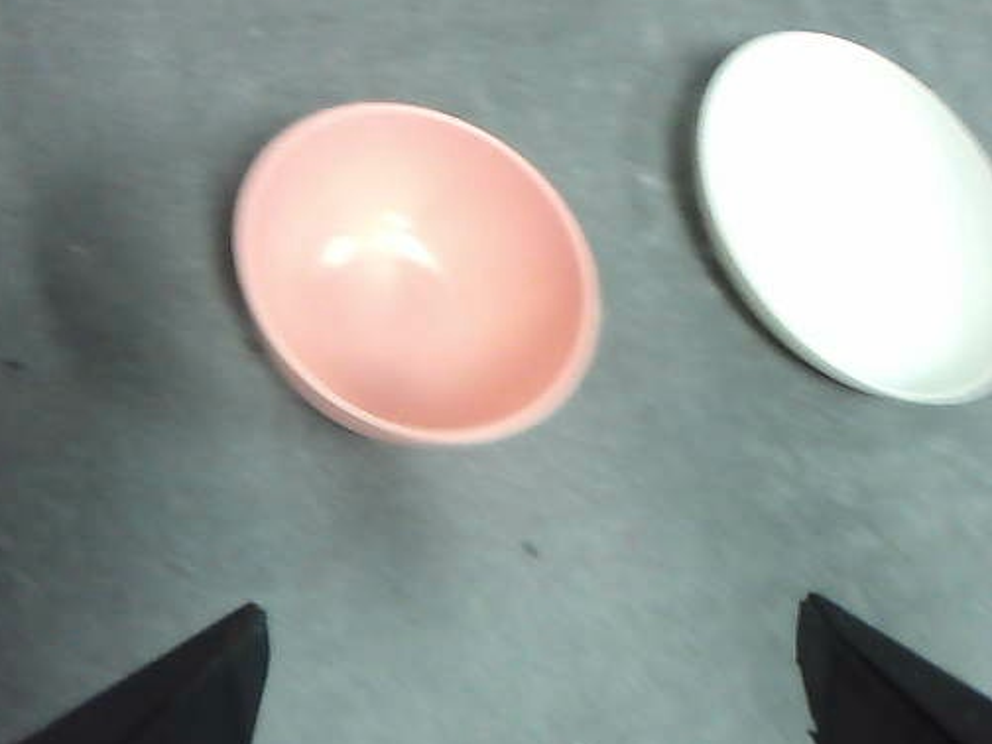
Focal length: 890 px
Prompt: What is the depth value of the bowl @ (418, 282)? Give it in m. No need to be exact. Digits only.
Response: 0.34

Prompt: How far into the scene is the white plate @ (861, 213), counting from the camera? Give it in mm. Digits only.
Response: 470

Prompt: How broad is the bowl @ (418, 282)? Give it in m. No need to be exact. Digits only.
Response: 0.13

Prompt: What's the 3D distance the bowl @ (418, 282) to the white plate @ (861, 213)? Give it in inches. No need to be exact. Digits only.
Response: 10

